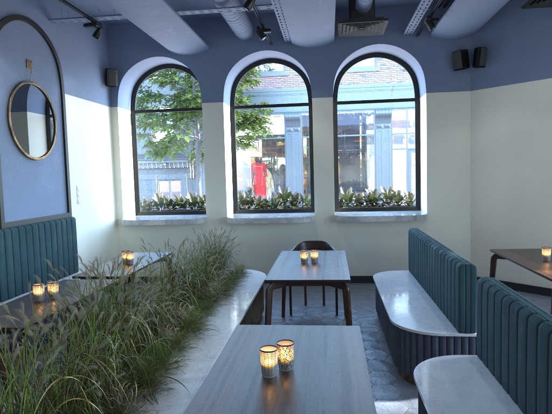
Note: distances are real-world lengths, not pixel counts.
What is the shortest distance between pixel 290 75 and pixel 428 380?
5589mm

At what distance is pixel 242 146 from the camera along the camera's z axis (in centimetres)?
750

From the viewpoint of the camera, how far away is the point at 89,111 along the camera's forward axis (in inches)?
257

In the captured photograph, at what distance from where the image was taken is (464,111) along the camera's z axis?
6623mm

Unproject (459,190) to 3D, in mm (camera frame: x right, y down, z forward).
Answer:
(2575, -231, 6707)

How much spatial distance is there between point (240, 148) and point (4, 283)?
3.91 m

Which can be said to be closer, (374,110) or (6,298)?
(6,298)

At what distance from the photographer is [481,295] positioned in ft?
9.43

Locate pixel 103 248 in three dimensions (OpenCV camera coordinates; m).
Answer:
(-2.48, 0.60, 6.87)

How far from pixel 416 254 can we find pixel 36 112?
444 centimetres

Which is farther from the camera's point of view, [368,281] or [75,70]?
[368,281]

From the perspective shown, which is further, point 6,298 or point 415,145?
point 415,145

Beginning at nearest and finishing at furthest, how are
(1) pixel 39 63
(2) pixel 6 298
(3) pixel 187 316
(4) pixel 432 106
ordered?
(3) pixel 187 316 → (2) pixel 6 298 → (1) pixel 39 63 → (4) pixel 432 106

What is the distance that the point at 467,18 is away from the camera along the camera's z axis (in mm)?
5625

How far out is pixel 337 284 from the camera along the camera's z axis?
394 centimetres

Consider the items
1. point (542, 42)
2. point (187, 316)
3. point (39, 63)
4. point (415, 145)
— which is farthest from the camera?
point (415, 145)

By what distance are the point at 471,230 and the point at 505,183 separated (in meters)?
0.82

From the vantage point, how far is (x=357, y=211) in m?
7.35

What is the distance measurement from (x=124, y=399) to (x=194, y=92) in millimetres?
5981

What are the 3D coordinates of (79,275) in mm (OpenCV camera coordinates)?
(-1776, 616, 4320)

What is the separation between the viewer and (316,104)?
22.4 ft

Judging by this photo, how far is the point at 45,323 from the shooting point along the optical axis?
4.48 m

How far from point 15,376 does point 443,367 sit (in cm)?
225
